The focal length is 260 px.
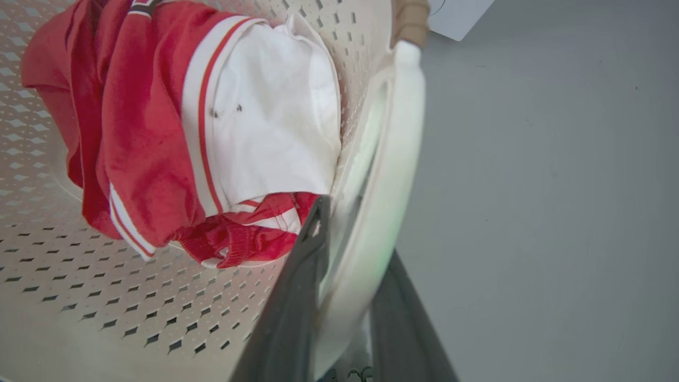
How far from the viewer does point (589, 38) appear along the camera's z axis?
1.468ft

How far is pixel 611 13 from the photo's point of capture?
453 millimetres
